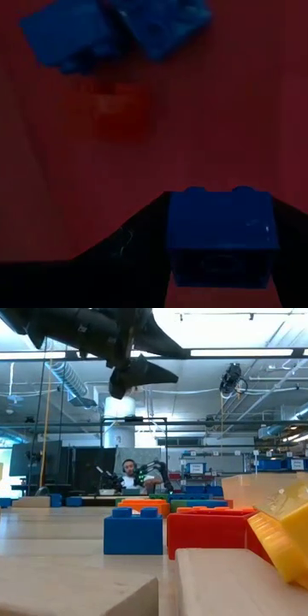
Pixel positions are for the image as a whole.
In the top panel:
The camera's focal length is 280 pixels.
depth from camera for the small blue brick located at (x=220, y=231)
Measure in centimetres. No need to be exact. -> 7 centimetres or so.
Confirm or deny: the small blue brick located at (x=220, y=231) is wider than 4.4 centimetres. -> No
